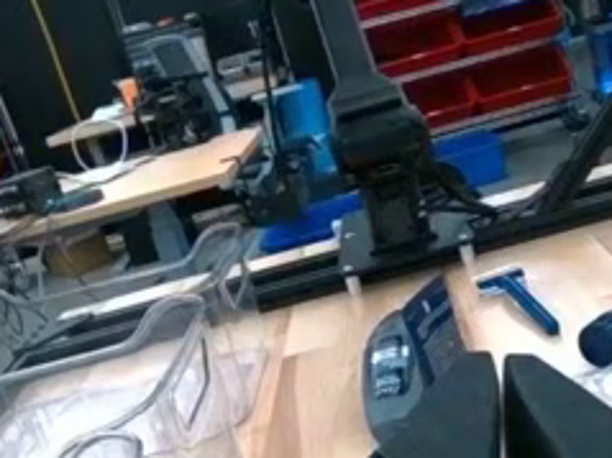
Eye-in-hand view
The real-world distance between the surface at 485,346 and the surface at 549,11 is approximately 129.3 inches.
The distance between the lens and the surface at 88,195 is 87.9 inches.
The surface at 556,303 appears at a camera distance of 23.6 inches.
The picture puts the surface at 485,346 at a depth of 22.4 inches.
From where the picture was taken, the surface at 549,11 is about 139.3 inches away.
The surface at 236,144 sits 94.3 inches from the camera.
